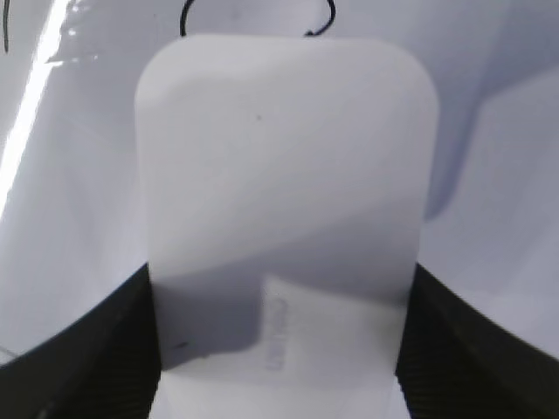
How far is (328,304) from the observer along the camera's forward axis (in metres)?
0.101

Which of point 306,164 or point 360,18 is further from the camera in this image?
point 360,18

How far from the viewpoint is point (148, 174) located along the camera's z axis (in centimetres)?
9.2

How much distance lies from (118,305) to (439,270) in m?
0.166

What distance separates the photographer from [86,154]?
21.9 centimetres

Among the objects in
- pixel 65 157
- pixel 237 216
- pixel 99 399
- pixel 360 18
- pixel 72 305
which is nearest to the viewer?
pixel 99 399

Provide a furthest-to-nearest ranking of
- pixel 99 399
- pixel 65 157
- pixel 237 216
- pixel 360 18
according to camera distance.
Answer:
pixel 65 157 > pixel 360 18 > pixel 237 216 > pixel 99 399

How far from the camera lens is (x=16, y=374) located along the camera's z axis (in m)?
0.068

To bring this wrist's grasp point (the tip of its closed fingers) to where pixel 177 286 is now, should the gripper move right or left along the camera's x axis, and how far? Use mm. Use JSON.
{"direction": "left", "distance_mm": 23}

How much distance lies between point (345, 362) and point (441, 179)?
0.397 ft

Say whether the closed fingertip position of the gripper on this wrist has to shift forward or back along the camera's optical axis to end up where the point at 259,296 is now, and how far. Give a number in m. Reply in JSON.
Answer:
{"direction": "back", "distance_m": 0.021}

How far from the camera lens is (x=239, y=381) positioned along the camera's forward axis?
0.108 meters

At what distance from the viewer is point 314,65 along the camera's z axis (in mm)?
86

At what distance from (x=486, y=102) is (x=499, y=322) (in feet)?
0.358

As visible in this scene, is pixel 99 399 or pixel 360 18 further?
pixel 360 18

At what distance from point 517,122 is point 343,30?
0.284 feet

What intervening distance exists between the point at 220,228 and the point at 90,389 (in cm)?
3.9

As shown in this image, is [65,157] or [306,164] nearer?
[306,164]

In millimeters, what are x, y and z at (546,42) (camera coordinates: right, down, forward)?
(111, -63, 181)

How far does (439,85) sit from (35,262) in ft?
0.751

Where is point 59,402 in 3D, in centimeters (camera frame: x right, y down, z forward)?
(-3.1, 2.9, 6.0)

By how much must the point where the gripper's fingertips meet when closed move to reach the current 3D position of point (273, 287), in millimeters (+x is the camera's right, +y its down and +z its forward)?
(-1, -4, -22)

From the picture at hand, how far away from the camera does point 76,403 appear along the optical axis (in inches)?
2.55

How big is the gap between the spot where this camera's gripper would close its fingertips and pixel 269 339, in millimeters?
20

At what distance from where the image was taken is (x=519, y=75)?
18.5 centimetres

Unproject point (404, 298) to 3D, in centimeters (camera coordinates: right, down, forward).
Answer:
(2.9, 2.5, 10.1)

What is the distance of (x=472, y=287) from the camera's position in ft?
0.697
